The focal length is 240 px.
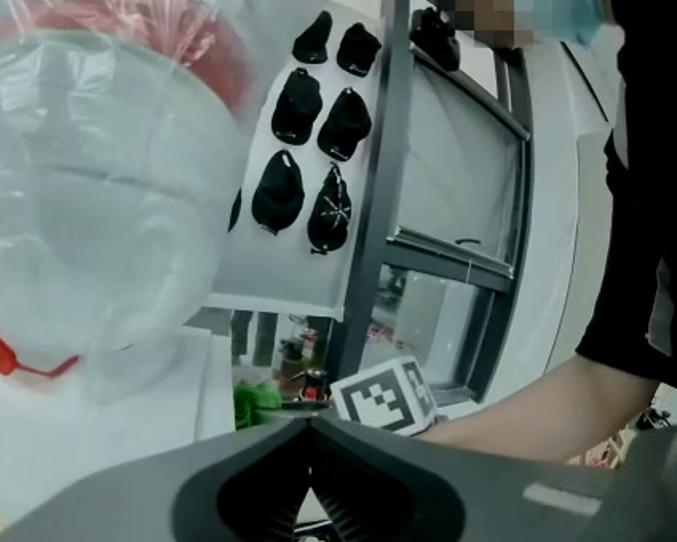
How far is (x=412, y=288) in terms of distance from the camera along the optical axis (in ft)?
3.232

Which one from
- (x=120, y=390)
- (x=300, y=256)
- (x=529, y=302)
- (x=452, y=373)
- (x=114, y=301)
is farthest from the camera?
(x=452, y=373)

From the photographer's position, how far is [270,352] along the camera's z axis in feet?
2.774

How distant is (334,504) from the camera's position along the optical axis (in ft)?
0.247

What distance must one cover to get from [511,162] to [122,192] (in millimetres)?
1515

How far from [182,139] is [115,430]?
181mm

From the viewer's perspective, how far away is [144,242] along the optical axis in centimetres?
10.6

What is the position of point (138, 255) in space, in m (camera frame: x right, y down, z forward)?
(-0.106, -0.011, 0.104)

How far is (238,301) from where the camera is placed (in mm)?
700

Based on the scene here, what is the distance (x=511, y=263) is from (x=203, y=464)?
1418 mm

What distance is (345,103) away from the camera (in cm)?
72.7

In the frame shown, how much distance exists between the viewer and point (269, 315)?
0.817m

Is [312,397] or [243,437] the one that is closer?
[243,437]

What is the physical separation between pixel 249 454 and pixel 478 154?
126.2 cm

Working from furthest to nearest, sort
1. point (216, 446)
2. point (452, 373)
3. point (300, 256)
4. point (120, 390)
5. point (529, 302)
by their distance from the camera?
point (452, 373), point (529, 302), point (300, 256), point (120, 390), point (216, 446)

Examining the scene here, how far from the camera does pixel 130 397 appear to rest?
119 mm

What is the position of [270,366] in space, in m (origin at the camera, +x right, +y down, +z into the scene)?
(-0.257, 0.368, 0.856)

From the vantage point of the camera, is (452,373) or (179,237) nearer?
(179,237)

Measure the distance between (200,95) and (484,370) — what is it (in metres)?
1.501

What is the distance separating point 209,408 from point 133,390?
0.060 metres

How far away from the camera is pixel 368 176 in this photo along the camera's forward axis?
766 mm

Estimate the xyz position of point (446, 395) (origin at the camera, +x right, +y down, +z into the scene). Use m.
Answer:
(0.561, 0.612, 1.090)

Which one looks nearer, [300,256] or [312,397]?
[312,397]
